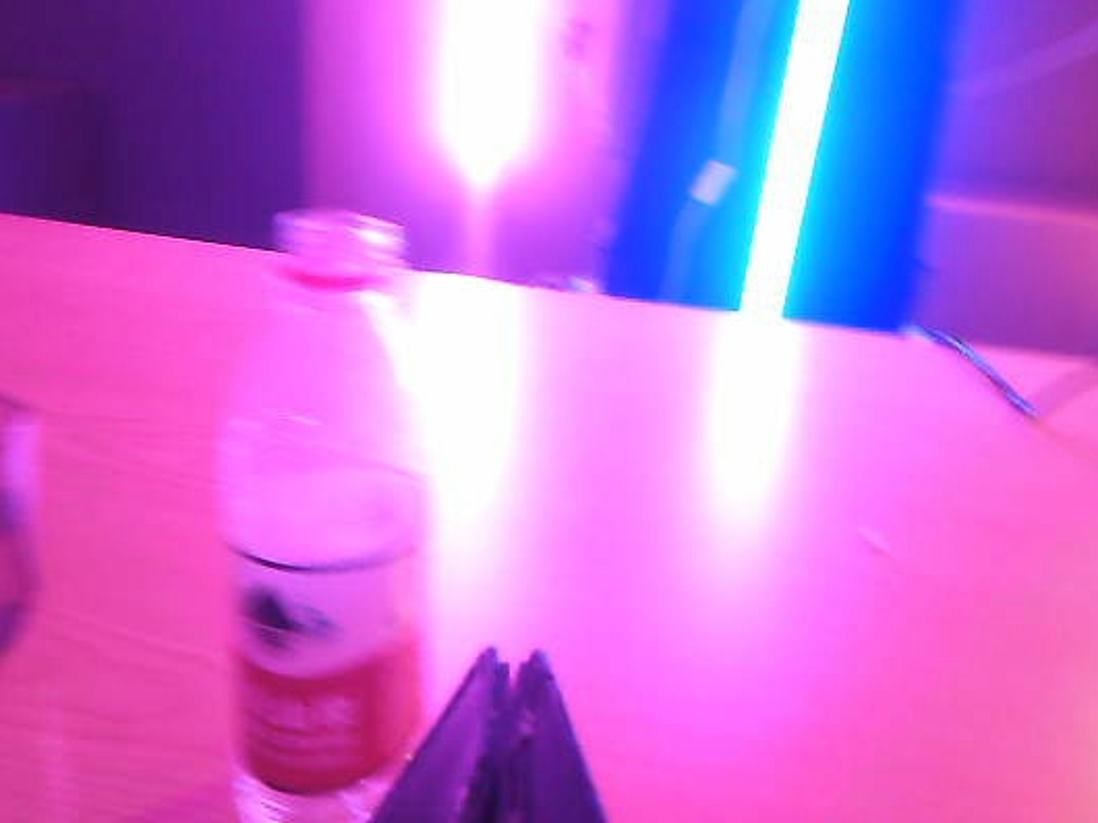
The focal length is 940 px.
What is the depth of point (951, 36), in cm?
126.7
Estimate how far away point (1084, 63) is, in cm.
158.0
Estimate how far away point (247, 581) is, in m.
0.295
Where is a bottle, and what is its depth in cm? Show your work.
Location: (318, 444)
Edges: (224, 516), (421, 516)
Span in pixels = 421 − 224 = 197 px
Actual span ≈ 6.1 cm
Depth = focal length × actual span ÷ span in pixels = 940 × 6.1 ÷ 197 = 29.1 cm
